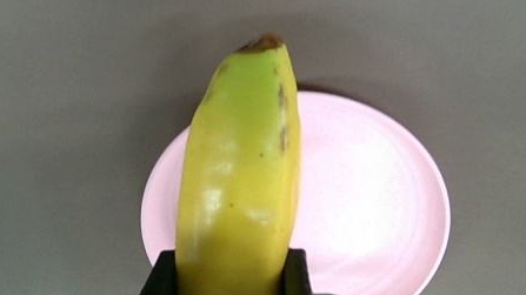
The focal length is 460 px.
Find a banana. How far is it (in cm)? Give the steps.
Location: (235, 200)
Endpoints: (178, 206), (296, 216)
Size in pixels = √((296 - 178)² + (216 - 206)²) = 118 px
Physical size ≈ 3.7 cm
Depth = focal length · physical size / size in pixels = 460 · 3.7 / 118 = 14.4 cm
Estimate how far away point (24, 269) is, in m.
0.345
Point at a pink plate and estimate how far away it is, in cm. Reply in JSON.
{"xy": [377, 205], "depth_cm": 29.7}
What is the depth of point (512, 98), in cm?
27.3
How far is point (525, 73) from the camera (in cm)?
26.6
